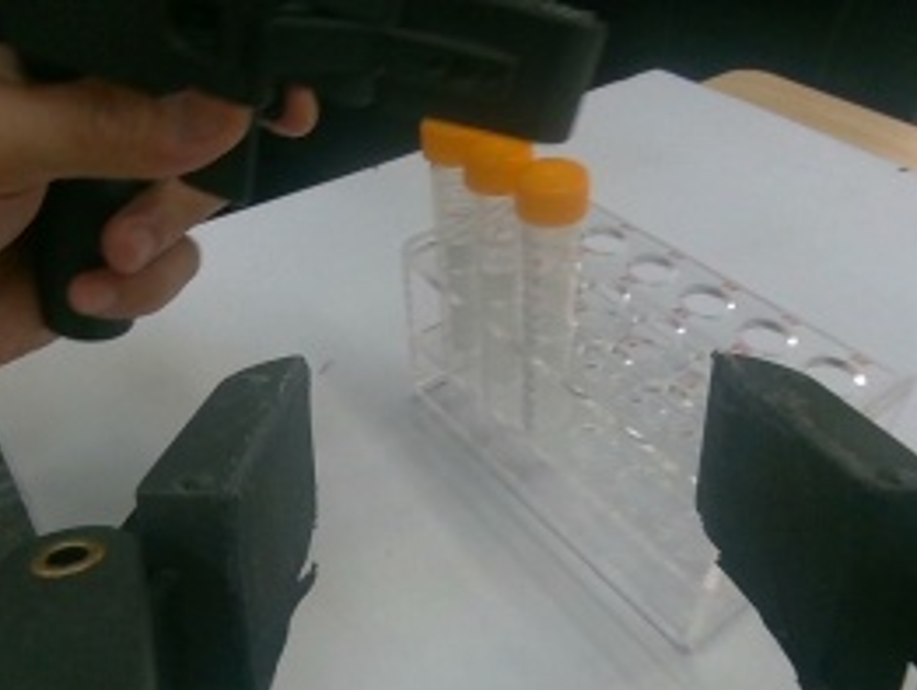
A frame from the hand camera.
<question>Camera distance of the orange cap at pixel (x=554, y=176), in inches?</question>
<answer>Its depth is about 8.1 in.</answer>
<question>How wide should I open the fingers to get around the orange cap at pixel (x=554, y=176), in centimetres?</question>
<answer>I'd say 1.9 cm.</answer>
